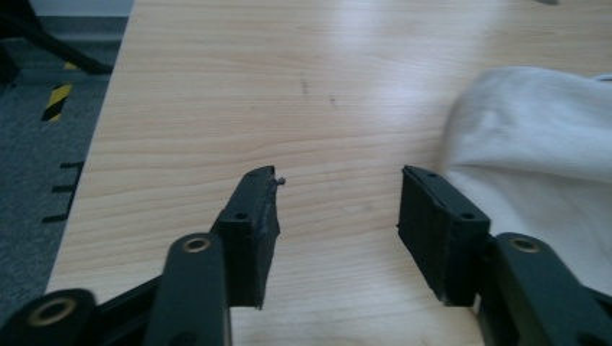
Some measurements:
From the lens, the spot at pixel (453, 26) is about 0.366 metres away.
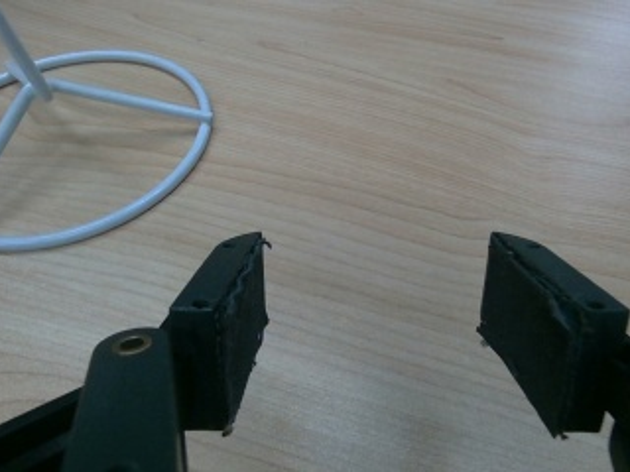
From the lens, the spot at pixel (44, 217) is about 0.183 metres away.
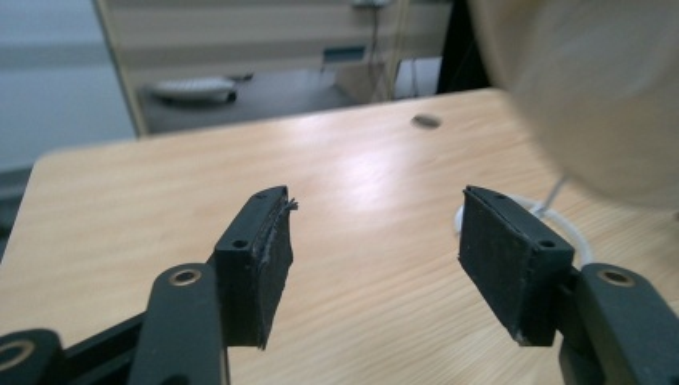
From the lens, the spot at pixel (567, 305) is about 0.067 metres away.
